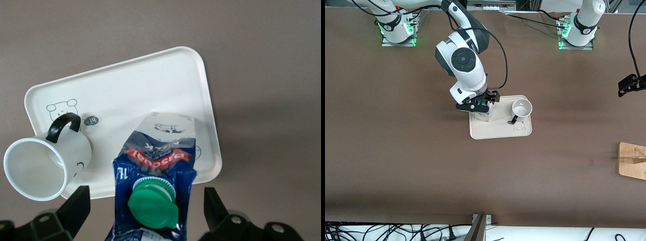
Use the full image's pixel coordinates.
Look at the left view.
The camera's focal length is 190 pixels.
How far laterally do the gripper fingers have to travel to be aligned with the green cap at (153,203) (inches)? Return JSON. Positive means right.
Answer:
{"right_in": 0.2}
